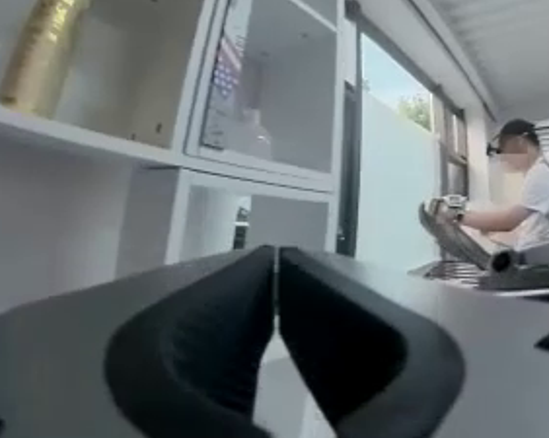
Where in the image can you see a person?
[534, 189]

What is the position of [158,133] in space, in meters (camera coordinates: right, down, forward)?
(-0.148, -0.102, 0.348)

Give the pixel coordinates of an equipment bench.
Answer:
(522, 269)

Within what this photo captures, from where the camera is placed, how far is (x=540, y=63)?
7.621 ft

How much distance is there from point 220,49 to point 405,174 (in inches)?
88.84

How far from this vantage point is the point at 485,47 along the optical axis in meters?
2.247

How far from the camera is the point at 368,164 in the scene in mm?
1876

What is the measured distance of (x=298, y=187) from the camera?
0.463 meters

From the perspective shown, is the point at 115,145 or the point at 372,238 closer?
the point at 115,145

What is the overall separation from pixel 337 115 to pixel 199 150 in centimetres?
28.9

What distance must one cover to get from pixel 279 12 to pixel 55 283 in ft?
2.131

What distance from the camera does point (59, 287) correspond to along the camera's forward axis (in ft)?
1.624

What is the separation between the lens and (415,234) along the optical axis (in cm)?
248.0

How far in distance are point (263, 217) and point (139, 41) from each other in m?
0.426

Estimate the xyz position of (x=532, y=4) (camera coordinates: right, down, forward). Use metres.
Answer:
(2.190, -1.524, 1.507)

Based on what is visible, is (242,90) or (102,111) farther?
(242,90)

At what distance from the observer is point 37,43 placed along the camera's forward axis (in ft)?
0.682

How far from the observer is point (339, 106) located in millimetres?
511

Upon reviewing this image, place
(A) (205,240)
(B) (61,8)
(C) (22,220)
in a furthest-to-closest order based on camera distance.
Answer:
(A) (205,240)
(C) (22,220)
(B) (61,8)
